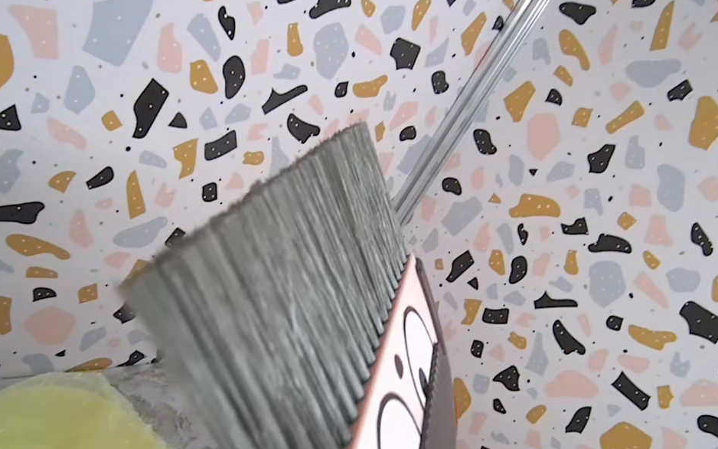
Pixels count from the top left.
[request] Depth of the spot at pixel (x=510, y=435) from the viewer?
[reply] It's 78.7 centimeters away.
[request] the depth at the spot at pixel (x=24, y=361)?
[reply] I'd say 61.2 centimeters.
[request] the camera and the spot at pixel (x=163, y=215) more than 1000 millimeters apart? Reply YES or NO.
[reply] NO
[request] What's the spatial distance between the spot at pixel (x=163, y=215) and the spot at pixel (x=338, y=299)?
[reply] roughly 55.7 centimeters
